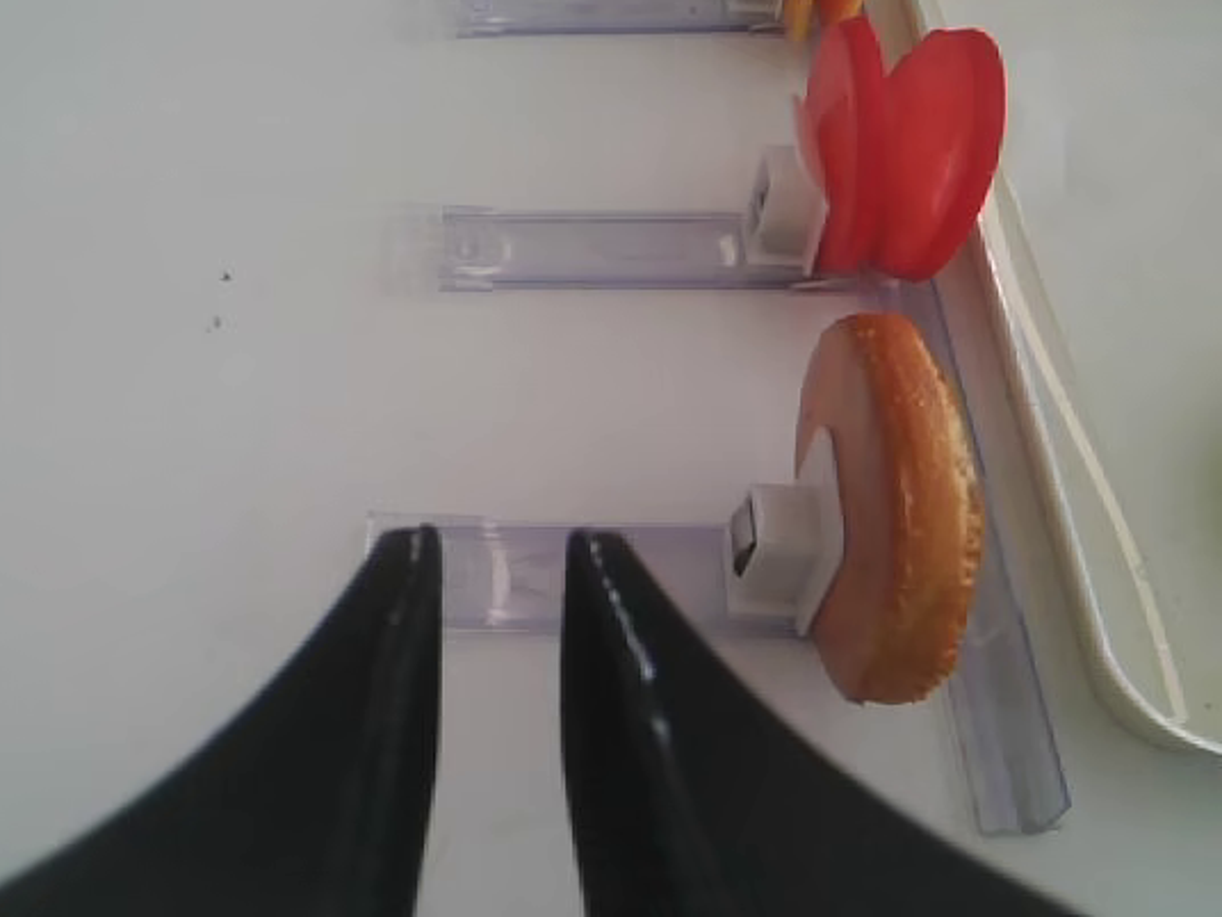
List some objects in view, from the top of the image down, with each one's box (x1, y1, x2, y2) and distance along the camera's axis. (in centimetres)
- red toy tomato slice: [803, 16, 887, 274]; 33.9 cm
- red toy tomato slice: [875, 30, 1005, 281]; 33.7 cm
- white plastic block: [748, 146, 828, 274]; 37.0 cm
- brown toy patty: [796, 313, 983, 703]; 24.7 cm
- white plastic block: [727, 431, 846, 634]; 29.0 cm

